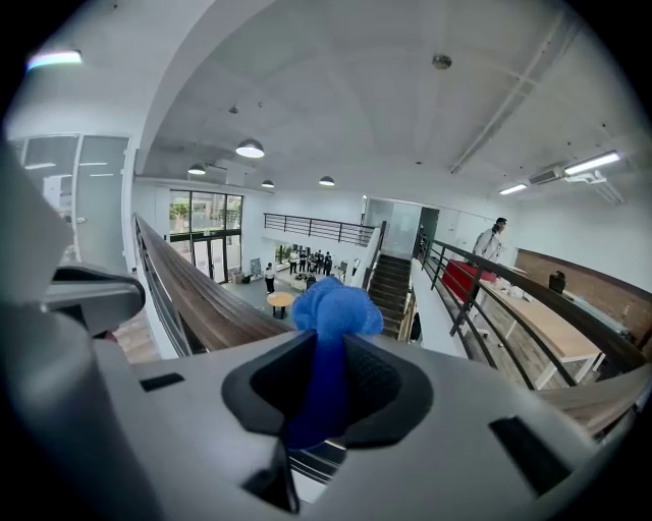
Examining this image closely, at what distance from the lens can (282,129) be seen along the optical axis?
11.674 ft

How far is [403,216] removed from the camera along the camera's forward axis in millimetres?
6932

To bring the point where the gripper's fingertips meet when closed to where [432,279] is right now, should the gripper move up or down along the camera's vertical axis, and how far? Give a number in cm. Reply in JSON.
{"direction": "down", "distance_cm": 43.9}

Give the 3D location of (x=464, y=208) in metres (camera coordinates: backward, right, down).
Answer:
(-4.324, 4.927, -1.761)

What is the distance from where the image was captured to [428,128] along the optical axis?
2615mm

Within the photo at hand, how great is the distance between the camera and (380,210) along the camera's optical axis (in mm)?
7374

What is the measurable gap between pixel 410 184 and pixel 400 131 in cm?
232.2

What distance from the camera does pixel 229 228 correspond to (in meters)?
6.942

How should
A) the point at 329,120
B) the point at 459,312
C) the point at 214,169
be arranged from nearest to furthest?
the point at 459,312 < the point at 329,120 < the point at 214,169

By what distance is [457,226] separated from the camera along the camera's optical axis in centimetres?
459.2

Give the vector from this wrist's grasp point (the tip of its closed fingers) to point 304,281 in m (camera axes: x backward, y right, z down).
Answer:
(-8.039, -1.216, 1.258)

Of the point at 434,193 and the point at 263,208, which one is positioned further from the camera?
the point at 263,208

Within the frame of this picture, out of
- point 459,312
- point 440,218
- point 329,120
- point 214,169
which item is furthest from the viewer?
point 440,218

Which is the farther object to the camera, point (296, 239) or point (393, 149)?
point (296, 239)

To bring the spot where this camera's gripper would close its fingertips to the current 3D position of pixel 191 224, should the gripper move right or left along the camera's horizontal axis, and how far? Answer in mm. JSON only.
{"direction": "left", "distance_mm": 5773}

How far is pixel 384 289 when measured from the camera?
4.820 m

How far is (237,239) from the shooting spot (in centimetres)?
752.7

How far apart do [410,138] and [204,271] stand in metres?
9.338

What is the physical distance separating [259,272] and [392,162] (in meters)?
8.690

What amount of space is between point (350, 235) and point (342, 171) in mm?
2741

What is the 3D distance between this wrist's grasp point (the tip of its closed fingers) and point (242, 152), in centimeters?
330.6

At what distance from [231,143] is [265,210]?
465.1cm

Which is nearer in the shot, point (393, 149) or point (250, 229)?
point (393, 149)

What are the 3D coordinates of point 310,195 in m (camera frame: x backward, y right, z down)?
(-7.111, -0.804, -2.950)

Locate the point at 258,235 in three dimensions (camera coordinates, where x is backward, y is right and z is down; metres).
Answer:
(-8.451, -3.974, -1.243)

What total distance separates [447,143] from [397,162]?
2017 millimetres

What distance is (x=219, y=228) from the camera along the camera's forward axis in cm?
647.3
